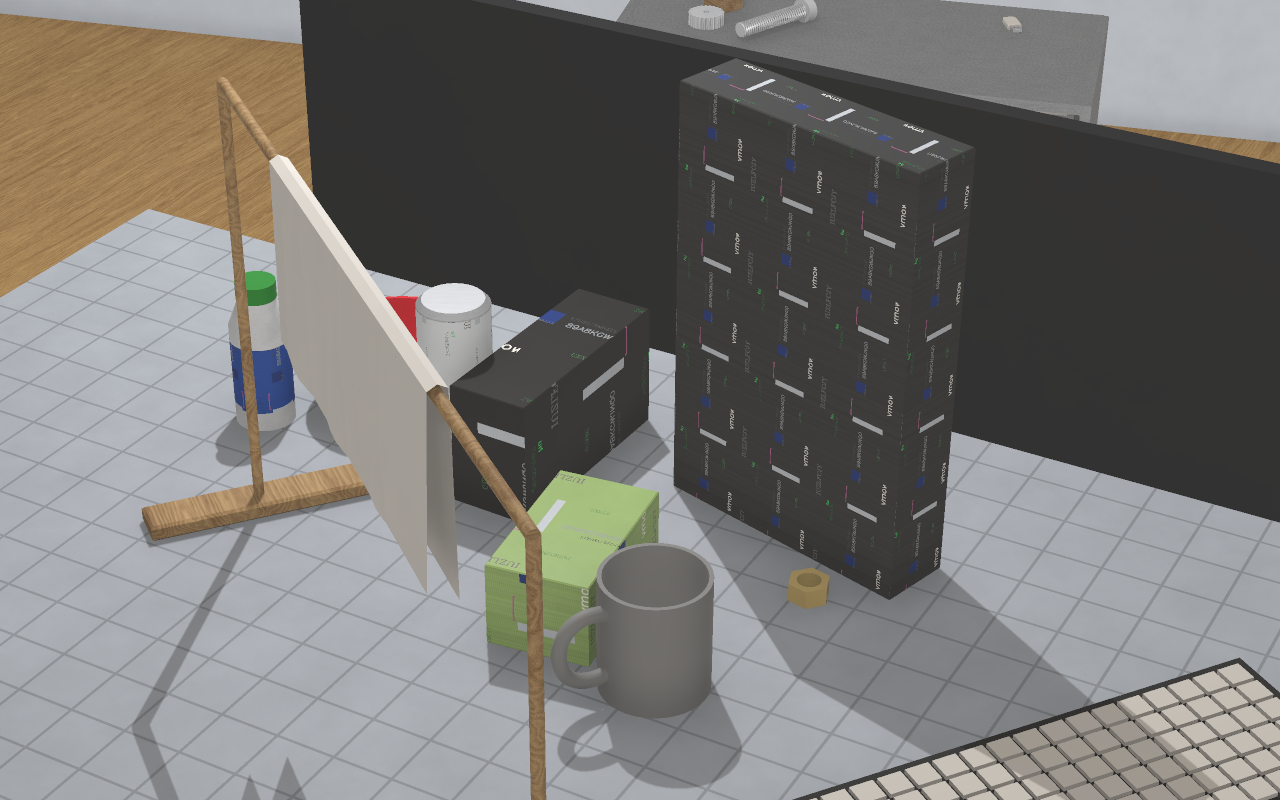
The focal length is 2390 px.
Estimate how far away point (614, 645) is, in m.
1.462
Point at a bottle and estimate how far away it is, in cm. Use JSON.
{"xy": [264, 355], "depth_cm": 173.6}
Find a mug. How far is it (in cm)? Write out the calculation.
Position in the image: (647, 641)
Edges: (630, 714), (634, 545)
Size in the image = sqrt((634 - 630)**2 + (714 - 545)**2) = 169 px
True size ~ 10.5 cm
Depth = focal length * true size / size in the image = 2390 * 10.5 / 169 = 148.5 cm
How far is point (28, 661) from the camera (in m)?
1.524
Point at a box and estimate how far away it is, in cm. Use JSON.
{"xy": [554, 398], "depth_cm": 164.8}
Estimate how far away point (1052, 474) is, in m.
1.723
